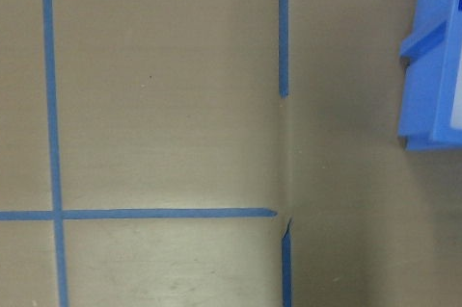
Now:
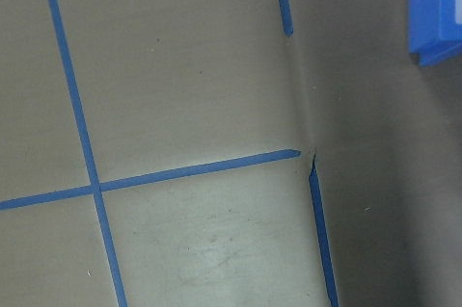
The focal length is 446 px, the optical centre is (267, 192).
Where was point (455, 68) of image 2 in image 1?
[441, 156]
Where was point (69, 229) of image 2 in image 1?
[22, 253]
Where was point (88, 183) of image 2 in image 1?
[50, 208]
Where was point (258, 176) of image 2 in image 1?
[230, 230]
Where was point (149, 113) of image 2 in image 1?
[129, 147]
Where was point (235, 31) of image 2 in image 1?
[231, 81]
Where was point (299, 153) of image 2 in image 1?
[275, 214]
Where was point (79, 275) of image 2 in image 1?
[23, 303]
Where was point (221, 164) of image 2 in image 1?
[194, 211]
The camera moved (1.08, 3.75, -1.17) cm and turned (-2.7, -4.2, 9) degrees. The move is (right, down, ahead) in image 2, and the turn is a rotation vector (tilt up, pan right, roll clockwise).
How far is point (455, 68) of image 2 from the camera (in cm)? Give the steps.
In image 1: (441, 156)
Lens distortion: small
Corrected for the turn = (441, 156) rotated by (2.7, 4.2, -9) degrees = (471, 103)
Shift in y = 103 - 68 = 35 px
Pixels from centre = 103 - 192 = -89 px
Depth = (focal length * move down - pixels from centre * move ahead) / shift = (446 * 3.75 - (-89) * (-1.17)) / 35 = (1672.5 - 104.13) / 35 = 1568.37 / 35 = 44.8 cm
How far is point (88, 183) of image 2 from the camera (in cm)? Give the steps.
In image 1: (50, 208)
Lens distortion: small
Corrected for the turn = (50, 208) rotated by (2.7, 4.2, -9) degrees = (93, 217)
Shift in y = 217 - 183 = 34 px
Pixels from centre = 217 - 192 = 25 px
Depth = (focal length * move down - pixels from centre * move ahead) / shift = (446 * 3.75 - 25 * (-1.17)) / 34 = (1672.5 - (-29.25)) / 34 = 1701.75 / 34 = 50.1 cm
